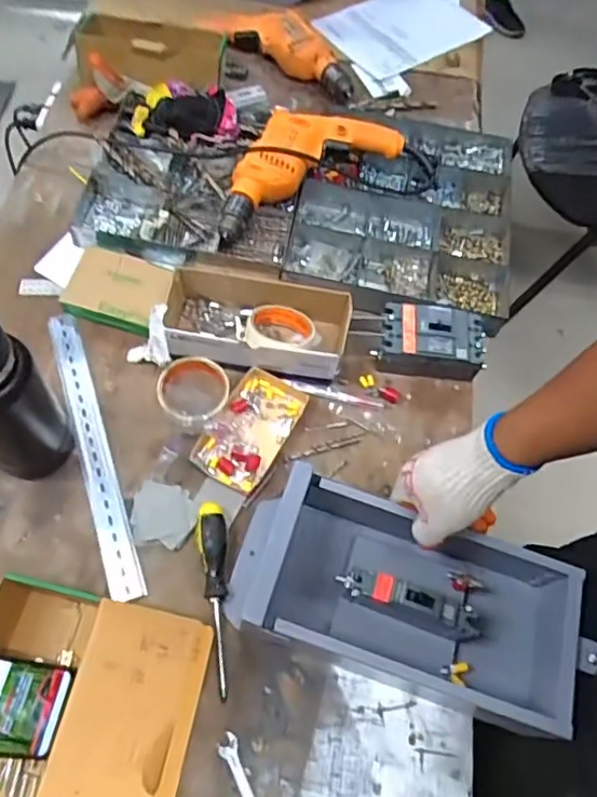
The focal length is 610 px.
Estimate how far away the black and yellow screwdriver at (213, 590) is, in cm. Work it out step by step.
Edge pixels: (219, 506), (219, 695)
Physical size across the view ≈ 19.9 cm
Size in pixels = 695 - 506 = 189 px
Depth = focal length * physical size / size in pixels = 610 * 19.9 / 189 = 64.2 cm
